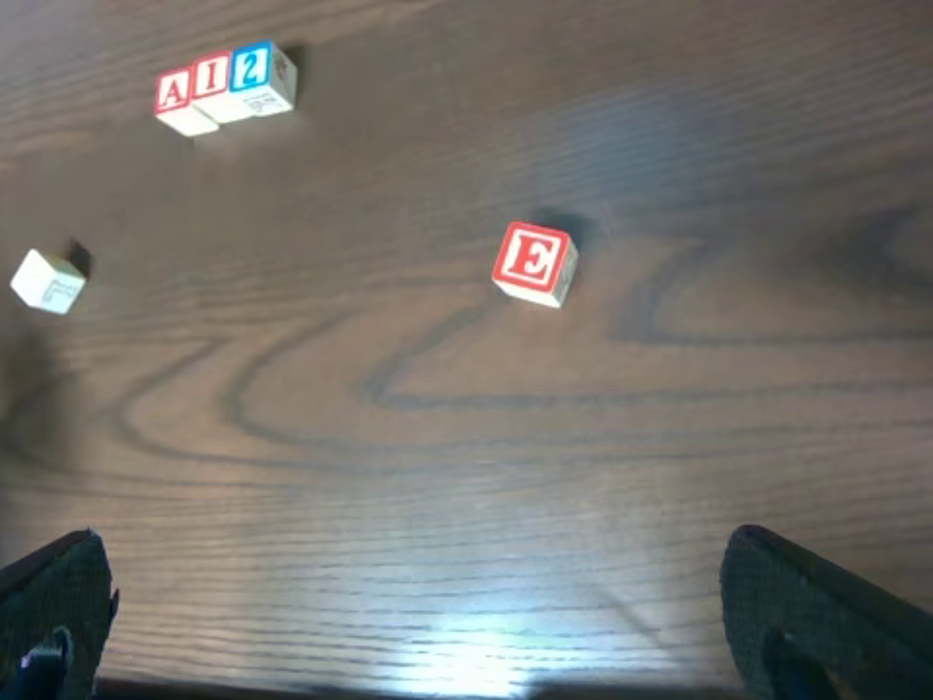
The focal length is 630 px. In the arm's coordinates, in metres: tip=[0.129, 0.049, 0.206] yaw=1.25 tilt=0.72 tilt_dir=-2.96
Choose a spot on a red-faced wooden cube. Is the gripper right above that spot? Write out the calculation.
Red-faced wooden cube: pixel (175, 113)
Going straight down, the gripper lands at: (595, 505)
Gap right in the picture ≈ -0.249 m
Gap up in the picture ≈ 0.243 m
Picture right, in the arm's axes = (cos(yaw), sin(yaw)) = (cos(1.25), sin(1.25)) = (0.315, 0.949)
Picture up, in the arm's axes = (-sin(yaw), cos(yaw)) = (-0.949, 0.315)
Move = gap right * picture right + gap up * picture up = -0.249 * (0.315, 0.949) + 0.243 * (-0.949, 0.315) = (-0.309, -0.160) m
Target = tip + move = (0.129, 0.049) + (-0.309, -0.160) = (-0.180, -0.111) m
Length of the move = sqrt((-0.309)^2 + (-0.160)^2) = 0.348 m
Lined up (within 0.02 m)? 0.348 >= 0.02, so no
